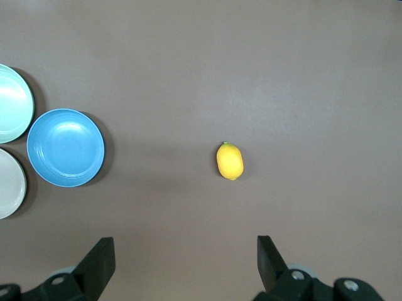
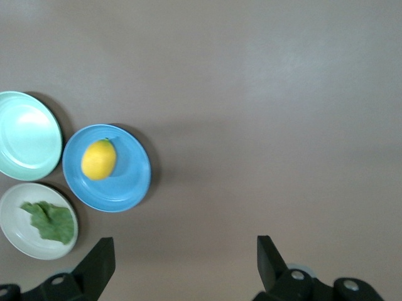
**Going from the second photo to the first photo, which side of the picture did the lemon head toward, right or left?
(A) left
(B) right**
B

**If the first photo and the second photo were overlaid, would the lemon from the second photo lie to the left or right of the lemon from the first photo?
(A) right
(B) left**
B

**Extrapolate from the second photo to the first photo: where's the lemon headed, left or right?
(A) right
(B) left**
A

